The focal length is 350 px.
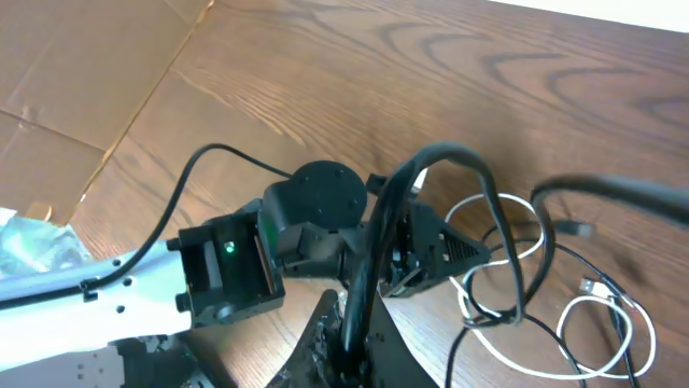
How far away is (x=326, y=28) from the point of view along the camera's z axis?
686mm

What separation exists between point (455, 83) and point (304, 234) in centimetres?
41.0

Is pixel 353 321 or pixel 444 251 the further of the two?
pixel 444 251

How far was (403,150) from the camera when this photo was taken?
537mm

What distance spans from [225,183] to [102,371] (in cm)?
34.8

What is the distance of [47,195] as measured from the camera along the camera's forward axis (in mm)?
816

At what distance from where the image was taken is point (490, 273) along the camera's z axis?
436 mm

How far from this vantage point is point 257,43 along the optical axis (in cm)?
76.0

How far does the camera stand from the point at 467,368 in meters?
0.415

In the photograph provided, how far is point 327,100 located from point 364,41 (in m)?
0.129

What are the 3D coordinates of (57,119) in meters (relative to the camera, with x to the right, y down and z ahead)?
(-0.622, -0.160, 0.758)

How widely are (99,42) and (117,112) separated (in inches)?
6.32

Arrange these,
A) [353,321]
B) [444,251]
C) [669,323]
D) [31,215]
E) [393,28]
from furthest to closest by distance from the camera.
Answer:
1. [31,215]
2. [393,28]
3. [669,323]
4. [444,251]
5. [353,321]

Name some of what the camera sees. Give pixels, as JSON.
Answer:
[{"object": "black cable", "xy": [452, 156]}]

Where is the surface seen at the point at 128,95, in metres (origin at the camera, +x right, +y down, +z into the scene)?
(-0.515, -0.235, 0.841)

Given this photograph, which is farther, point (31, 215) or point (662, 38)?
point (31, 215)

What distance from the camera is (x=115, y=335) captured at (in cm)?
21.9

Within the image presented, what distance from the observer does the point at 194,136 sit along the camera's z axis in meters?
0.754
